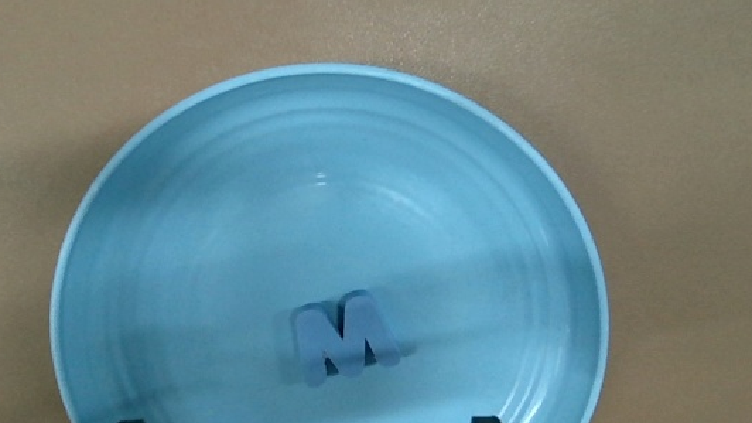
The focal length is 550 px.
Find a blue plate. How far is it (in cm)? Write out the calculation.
Pixel: (314, 194)
Edge pixels: (51, 314), (608, 314)
Span in the image = 608 - 51 = 557 px
Real span: about 19.3 cm
Distance from the camera = focal length * real span / span in the image = 550 * 19.3 / 557 = 19.1 cm
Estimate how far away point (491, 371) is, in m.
0.213
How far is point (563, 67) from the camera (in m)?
0.197
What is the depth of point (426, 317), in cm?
21.1
